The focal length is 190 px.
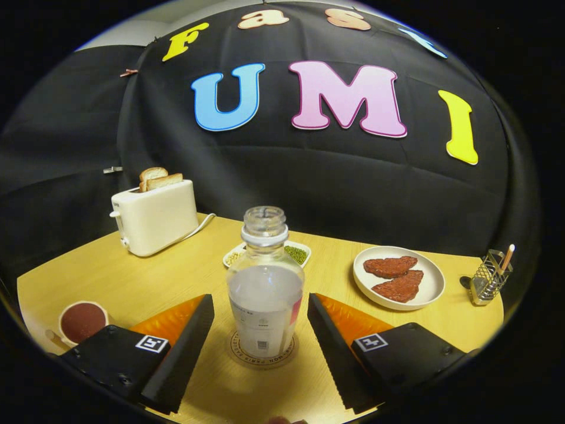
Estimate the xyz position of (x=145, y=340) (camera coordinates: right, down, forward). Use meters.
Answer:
(-0.063, 0.070, 0.053)

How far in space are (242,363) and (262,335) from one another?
0.278ft

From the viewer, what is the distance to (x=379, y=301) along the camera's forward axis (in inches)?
9.26

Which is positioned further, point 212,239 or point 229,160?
point 229,160

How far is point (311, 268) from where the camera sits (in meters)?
0.352

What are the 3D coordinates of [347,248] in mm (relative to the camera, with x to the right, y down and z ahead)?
(154, 97, 427)

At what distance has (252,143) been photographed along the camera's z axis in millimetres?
576

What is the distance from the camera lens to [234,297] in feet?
0.373

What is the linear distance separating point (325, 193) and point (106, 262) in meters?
0.644

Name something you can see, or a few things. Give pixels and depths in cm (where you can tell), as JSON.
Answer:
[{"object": "round white plate", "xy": [398, 277], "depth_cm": 29.8}, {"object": "shallow white dish", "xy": [295, 253]}, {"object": "cream toaster", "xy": [155, 217], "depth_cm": 35.9}, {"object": "small white cup", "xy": [83, 321]}, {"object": "round coaster", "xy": [263, 363], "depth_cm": 14.6}, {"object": "bottle", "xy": [265, 288], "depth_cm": 11.0}]

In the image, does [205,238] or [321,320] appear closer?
[321,320]

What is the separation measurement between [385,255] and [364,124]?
40.3 centimetres

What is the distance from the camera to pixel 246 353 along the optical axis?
0.511ft

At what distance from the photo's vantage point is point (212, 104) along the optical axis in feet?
1.851

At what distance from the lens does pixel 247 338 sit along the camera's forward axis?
0.431 ft

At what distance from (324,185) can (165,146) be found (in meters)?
0.675

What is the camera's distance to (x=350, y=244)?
446 millimetres

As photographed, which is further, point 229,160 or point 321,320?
point 229,160
